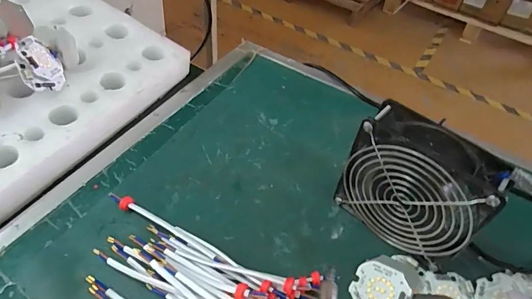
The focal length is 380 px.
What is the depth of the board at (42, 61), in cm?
40.4
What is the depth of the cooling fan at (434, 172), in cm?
34.1
